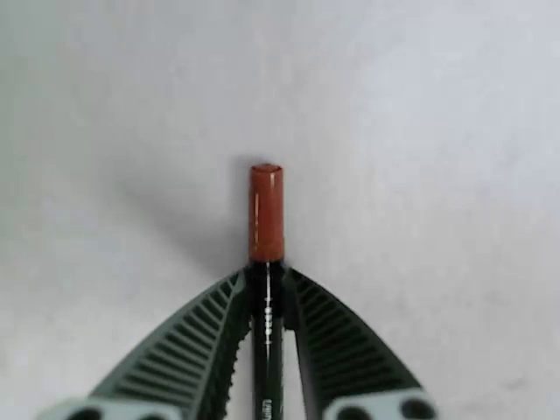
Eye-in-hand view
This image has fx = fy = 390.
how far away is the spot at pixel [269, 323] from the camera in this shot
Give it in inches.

Approx. 4.7 in

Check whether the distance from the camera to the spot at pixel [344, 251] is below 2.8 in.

Nope

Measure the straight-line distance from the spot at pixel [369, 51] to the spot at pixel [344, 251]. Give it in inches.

Approx. 2.4 in

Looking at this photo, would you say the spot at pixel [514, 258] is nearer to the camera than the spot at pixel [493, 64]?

Nope

